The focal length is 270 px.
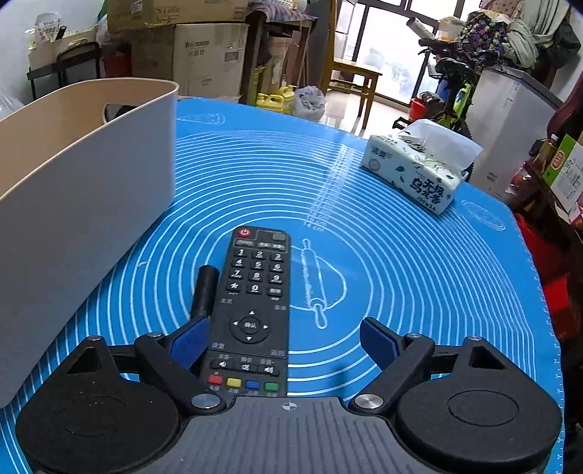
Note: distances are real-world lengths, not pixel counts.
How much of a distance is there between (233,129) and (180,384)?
1.316 ft

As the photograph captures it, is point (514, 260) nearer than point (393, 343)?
No

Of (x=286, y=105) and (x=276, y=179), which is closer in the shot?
(x=276, y=179)

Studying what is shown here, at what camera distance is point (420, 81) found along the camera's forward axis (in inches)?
91.77

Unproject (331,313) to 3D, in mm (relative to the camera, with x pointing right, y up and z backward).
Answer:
(30, -56, -198)

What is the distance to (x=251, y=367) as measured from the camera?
0.139m

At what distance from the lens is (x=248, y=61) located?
1023 millimetres

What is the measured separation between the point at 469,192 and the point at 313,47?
5.767 ft

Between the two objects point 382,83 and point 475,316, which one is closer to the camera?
point 475,316

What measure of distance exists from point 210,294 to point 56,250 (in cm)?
10.8

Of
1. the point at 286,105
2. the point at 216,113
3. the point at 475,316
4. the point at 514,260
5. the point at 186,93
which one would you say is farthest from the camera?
the point at 286,105

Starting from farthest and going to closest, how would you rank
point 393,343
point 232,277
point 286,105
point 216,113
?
1. point 286,105
2. point 216,113
3. point 232,277
4. point 393,343

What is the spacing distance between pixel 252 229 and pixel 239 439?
7.50 inches

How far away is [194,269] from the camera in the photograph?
0.673ft

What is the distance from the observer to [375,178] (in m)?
0.357

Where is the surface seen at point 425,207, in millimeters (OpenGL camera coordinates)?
(173, 40, -329)

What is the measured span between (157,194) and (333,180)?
0.206 m

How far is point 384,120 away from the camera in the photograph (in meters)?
2.169

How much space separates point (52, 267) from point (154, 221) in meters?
0.112

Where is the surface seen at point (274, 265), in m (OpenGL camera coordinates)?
(-0.012, -0.021, -0.199)

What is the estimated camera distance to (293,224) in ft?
0.858

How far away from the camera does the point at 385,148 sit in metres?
0.335

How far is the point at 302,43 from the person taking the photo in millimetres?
1475
